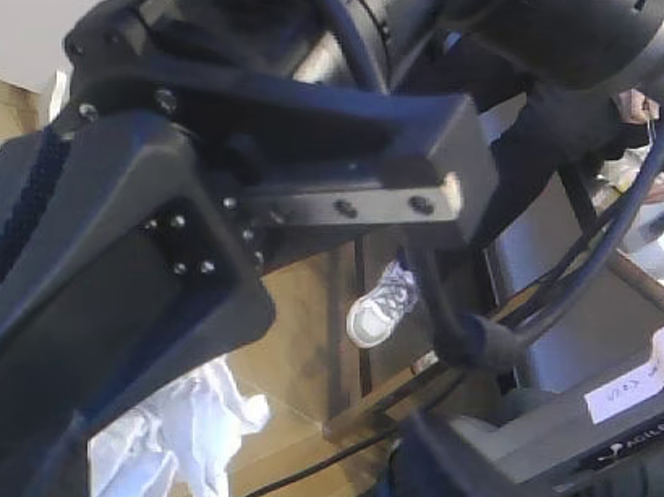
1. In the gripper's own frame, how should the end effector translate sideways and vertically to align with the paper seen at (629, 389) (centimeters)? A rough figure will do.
21 cm to the right, 14 cm down.
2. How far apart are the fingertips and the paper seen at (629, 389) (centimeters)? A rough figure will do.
37 cm.
